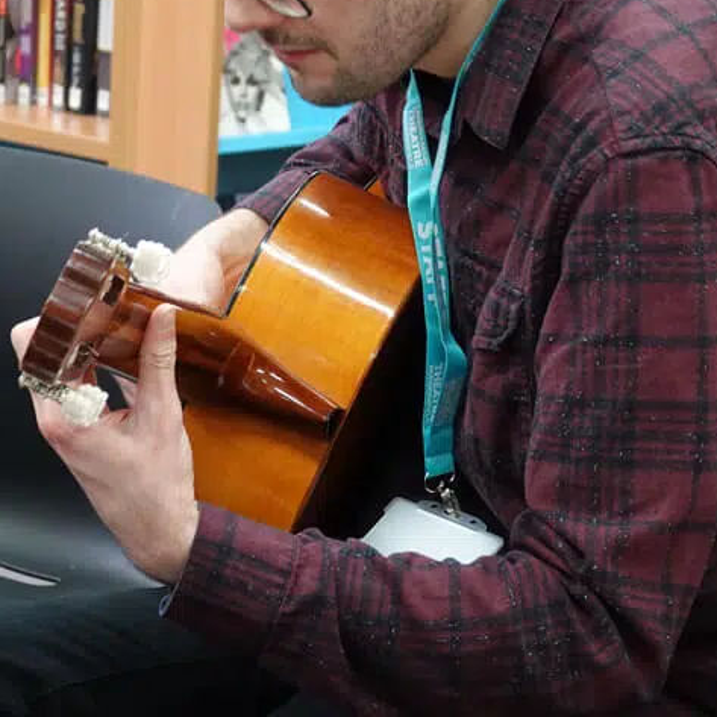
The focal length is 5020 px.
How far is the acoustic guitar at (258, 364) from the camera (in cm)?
394.3
